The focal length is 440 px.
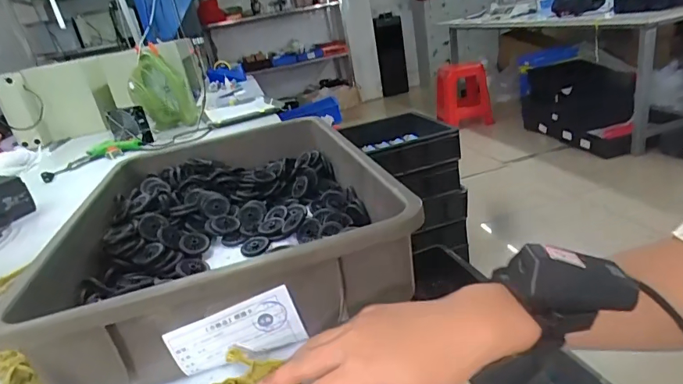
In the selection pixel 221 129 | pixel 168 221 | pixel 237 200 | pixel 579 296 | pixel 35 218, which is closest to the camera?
pixel 579 296

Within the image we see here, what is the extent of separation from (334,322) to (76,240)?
30.9 centimetres

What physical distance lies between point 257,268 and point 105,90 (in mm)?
1757

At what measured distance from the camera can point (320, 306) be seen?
381 mm

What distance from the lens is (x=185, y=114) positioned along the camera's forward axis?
1.630 metres

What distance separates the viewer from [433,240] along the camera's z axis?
170.0 centimetres

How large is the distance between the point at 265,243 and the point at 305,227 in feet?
0.191

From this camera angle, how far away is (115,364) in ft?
1.140

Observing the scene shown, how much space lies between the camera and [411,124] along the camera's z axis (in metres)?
1.854

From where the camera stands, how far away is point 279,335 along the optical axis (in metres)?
0.382

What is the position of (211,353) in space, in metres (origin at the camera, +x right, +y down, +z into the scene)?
(-0.110, 0.137, 0.370)

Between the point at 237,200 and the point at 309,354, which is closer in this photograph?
the point at 309,354

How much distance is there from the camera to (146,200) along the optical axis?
63.0cm

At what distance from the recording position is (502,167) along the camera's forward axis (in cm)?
275.5

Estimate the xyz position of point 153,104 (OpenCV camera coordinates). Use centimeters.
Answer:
(-66.3, -30.7, 154.2)

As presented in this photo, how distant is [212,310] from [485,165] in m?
2.662

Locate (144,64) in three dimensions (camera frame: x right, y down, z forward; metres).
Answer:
(-0.713, -0.461, 1.579)

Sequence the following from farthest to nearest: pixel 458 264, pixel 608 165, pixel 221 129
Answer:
pixel 608 165 > pixel 221 129 > pixel 458 264

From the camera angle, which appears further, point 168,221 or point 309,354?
point 168,221

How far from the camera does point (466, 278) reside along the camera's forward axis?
1.221 m

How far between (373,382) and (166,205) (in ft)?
1.567

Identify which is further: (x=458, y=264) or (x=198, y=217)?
(x=458, y=264)

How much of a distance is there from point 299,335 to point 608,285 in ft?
0.807
